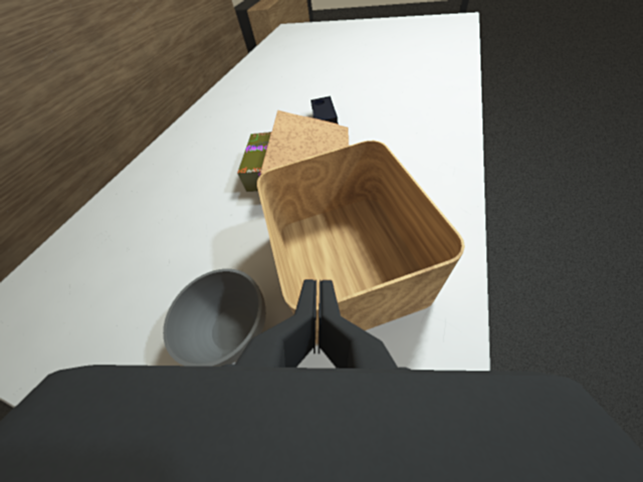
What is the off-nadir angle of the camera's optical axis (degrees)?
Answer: 36
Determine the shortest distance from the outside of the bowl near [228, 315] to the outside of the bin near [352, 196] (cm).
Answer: 2.7
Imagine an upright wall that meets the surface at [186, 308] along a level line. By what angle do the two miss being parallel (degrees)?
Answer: 13
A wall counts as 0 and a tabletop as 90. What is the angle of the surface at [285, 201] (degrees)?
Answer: 0
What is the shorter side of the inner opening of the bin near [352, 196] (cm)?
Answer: 13.9
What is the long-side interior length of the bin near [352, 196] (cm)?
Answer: 16.2
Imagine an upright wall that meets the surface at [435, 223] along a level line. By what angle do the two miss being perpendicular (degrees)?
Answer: 90
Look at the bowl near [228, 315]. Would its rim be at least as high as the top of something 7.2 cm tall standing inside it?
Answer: no
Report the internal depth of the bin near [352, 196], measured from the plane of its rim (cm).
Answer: 9.1
